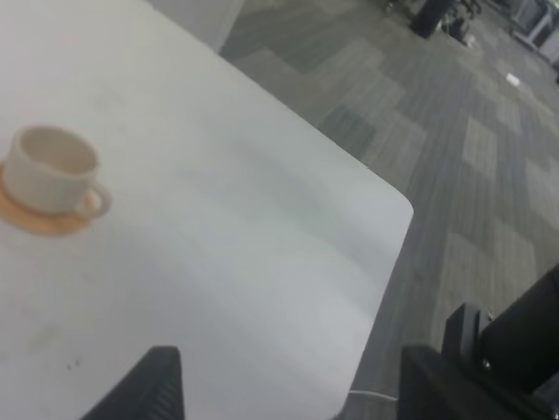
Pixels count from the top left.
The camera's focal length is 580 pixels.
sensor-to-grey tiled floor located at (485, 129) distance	3.6m
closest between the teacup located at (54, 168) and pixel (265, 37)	the teacup located at (54, 168)
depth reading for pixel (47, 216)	0.4m
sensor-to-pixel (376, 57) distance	3.5m
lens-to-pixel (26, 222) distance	0.4m
